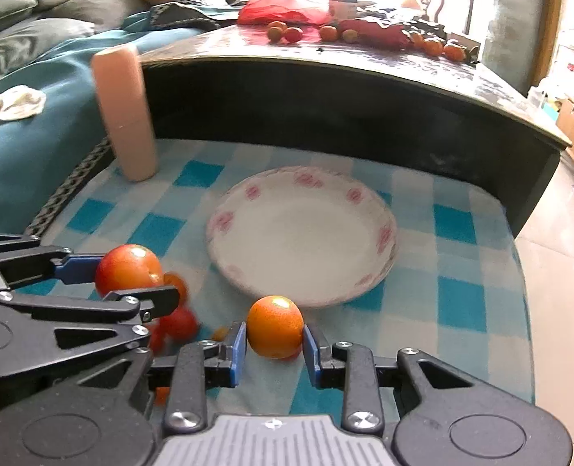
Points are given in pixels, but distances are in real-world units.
Query: I'm wondering how far the point at column 469, row 187 is from the point at column 234, row 10.
Result: ~40.7 in
Query: I'm wondering how far the point at column 398, row 166 is from the point at column 525, row 319.
Result: ~9.7 in
Query: I'm wondering how far the point at column 485, row 237 is from the point at column 123, row 196.
Result: ~17.7 in
Query: Camera distance of the point at column 485, row 237?
Result: 12.1 in from the camera.
Query: Is the point at column 525, row 319 in excess of 7 in from the lens?
Result: Yes
